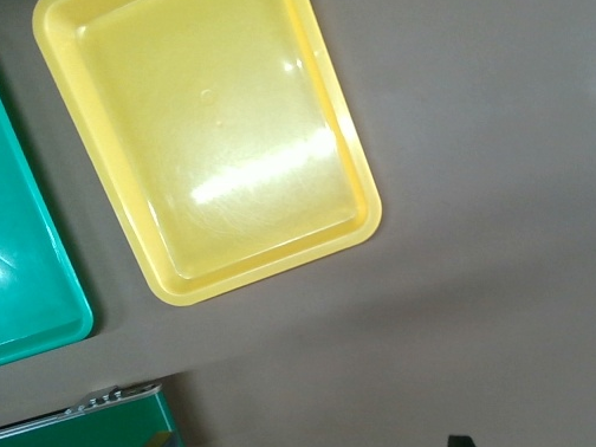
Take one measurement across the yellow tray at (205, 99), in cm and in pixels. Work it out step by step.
Real size ~ 26.2 cm
Edges: (93, 158), (334, 71)
Size in the image = sqrt((334 - 93)**2 + (158 - 71)**2) = 256 px
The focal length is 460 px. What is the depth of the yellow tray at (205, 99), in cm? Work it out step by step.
Distance from the camera = focal length * real size / size in the image = 460 * 26.2 / 256 = 47.1 cm
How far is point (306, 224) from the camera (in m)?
0.50
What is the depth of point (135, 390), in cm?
49.0
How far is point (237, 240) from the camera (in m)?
0.51
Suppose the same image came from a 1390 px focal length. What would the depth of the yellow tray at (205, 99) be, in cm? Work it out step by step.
Distance from the camera = focal length * real size / size in the image = 1390 * 26.2 / 256 = 142.3 cm
